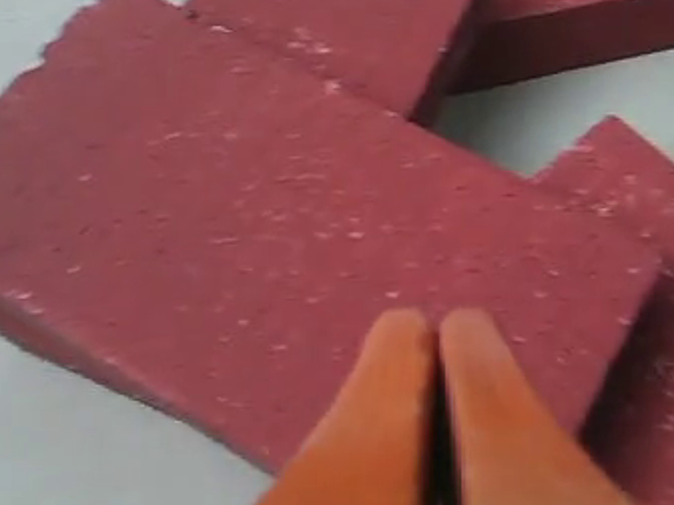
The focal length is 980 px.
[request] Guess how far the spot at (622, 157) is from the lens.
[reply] Roughly 0.409 metres
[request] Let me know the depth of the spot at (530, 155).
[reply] Roughly 0.497 metres
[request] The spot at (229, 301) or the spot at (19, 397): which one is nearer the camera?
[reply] The spot at (229, 301)
